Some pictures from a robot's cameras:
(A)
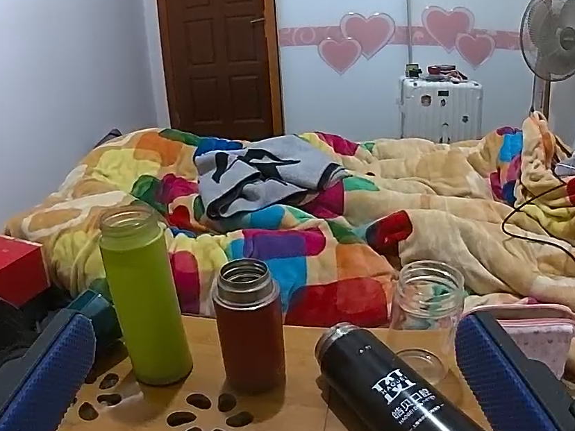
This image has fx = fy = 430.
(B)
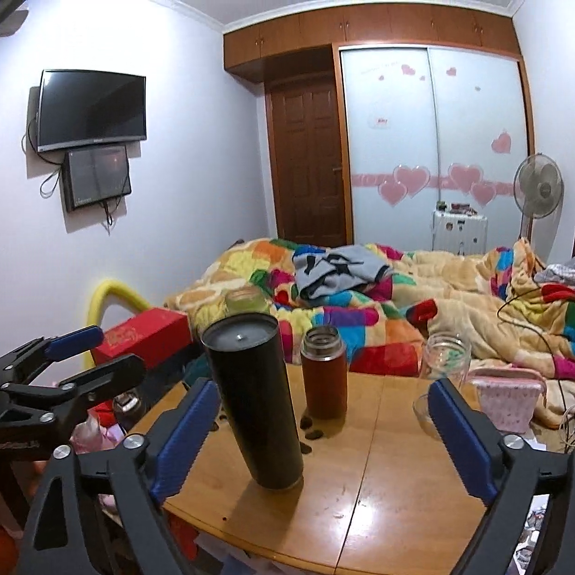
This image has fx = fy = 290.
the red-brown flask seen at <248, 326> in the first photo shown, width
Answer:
The red-brown flask seen at <248, 326> in the first photo shown: about 5.8 centimeters.
